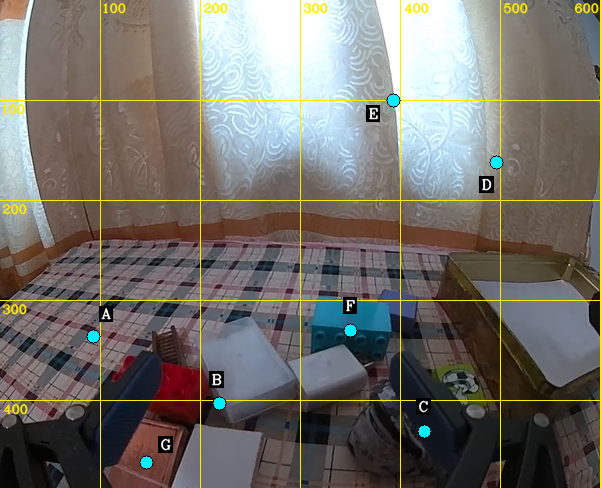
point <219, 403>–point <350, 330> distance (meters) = 0.109
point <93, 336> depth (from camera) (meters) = 0.213
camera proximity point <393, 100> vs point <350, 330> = point <350, 330>
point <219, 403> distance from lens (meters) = 0.149
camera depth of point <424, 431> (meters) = 0.067
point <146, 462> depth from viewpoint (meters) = 0.100
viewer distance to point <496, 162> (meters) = 0.335
